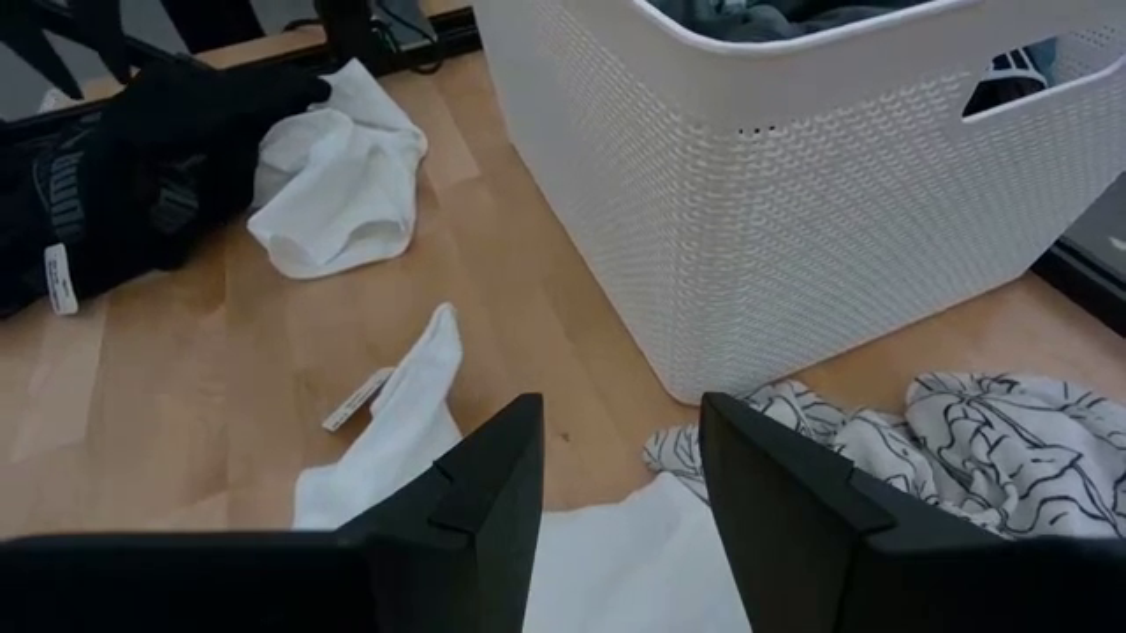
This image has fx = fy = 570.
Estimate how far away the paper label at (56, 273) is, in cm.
41.3
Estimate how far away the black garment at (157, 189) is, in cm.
45.2
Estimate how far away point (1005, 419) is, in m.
0.24
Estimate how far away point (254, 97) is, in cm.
48.3
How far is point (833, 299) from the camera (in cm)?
28.1
